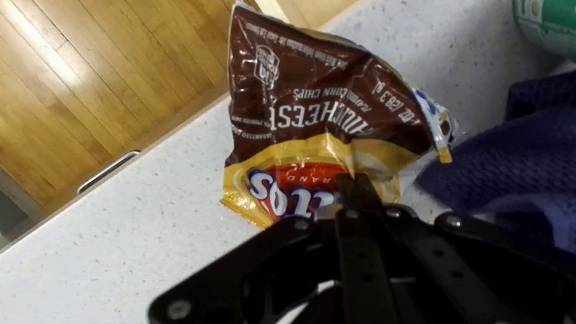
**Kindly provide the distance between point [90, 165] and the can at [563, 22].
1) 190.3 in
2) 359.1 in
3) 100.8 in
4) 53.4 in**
4)

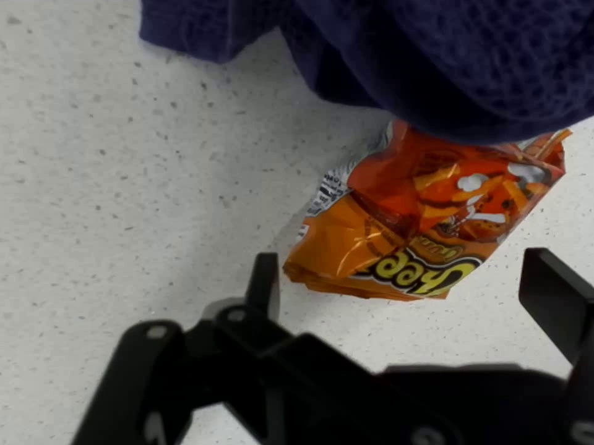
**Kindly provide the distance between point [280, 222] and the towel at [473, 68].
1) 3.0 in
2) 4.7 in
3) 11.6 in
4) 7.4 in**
2)

